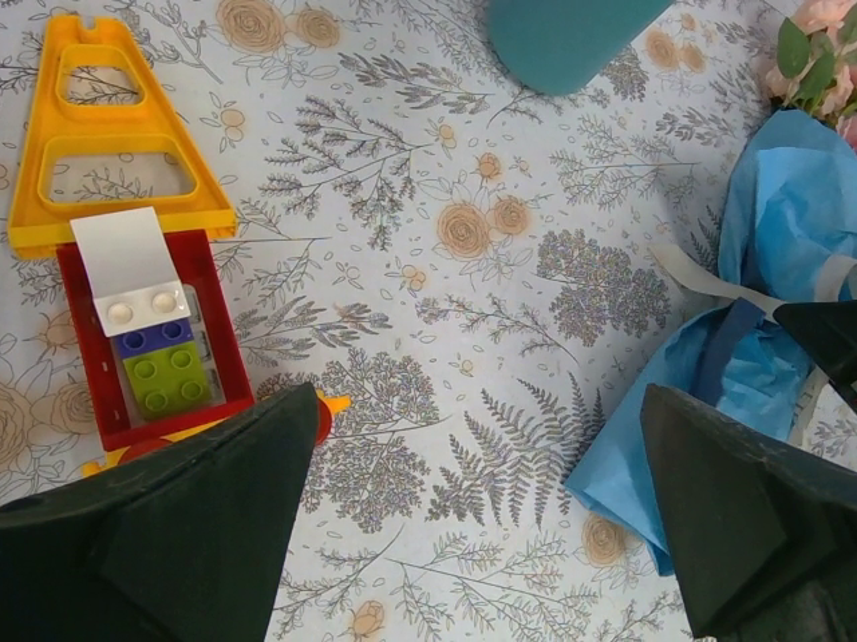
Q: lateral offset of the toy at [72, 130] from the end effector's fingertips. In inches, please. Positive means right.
-8.0
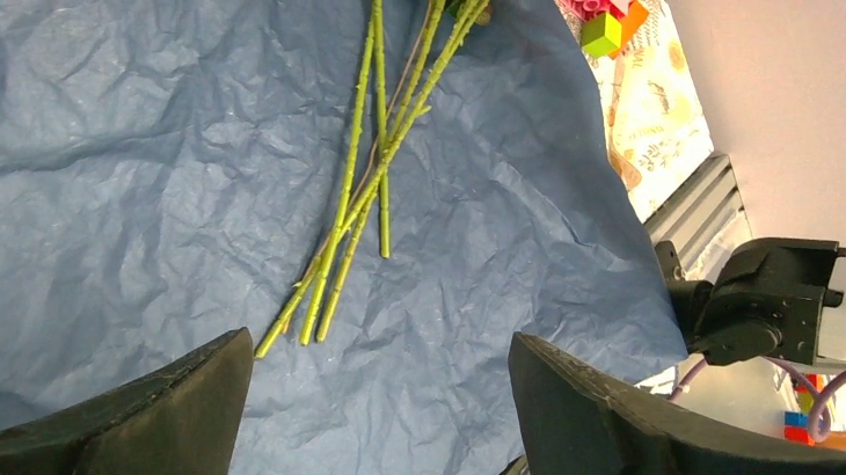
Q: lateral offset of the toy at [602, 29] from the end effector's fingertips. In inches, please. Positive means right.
7.6
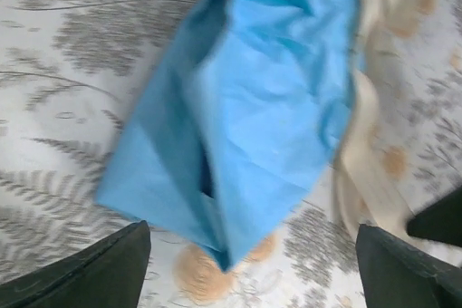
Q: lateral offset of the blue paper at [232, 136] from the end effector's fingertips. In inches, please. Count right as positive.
-0.5
